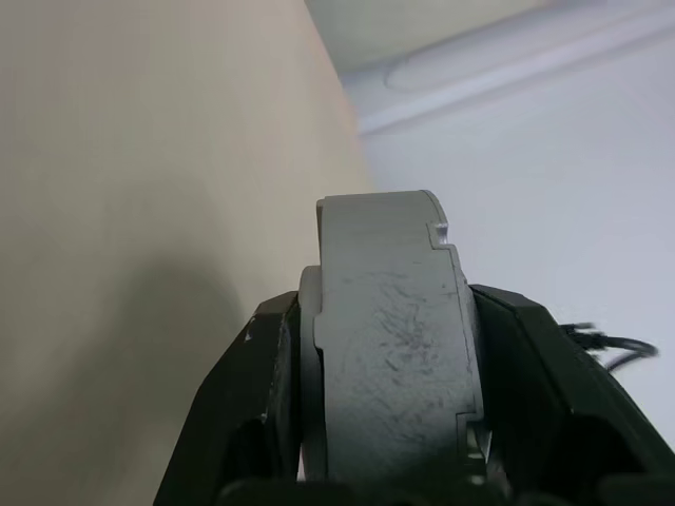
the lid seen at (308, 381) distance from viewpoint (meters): 0.077
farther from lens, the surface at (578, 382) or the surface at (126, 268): surface at (126, 268)
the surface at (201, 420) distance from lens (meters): 0.061
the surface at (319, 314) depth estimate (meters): 0.078
